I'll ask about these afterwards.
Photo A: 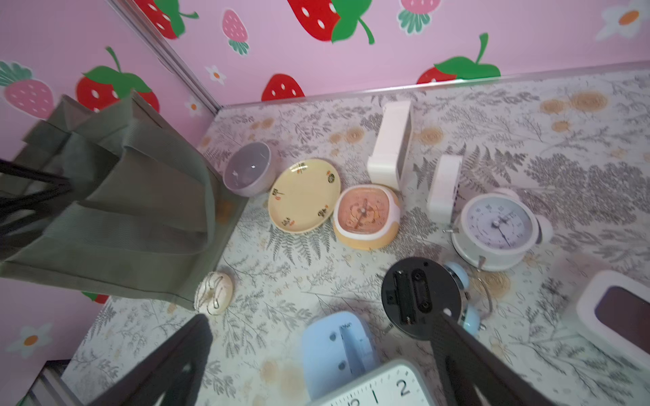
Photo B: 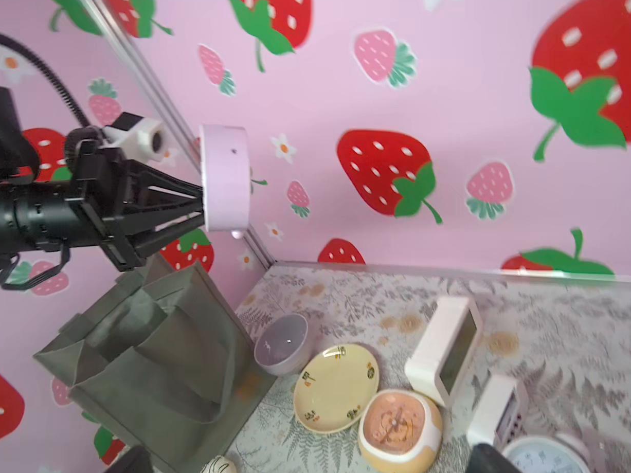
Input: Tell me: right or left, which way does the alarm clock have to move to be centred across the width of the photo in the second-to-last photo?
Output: left
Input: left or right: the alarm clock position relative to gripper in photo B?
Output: right
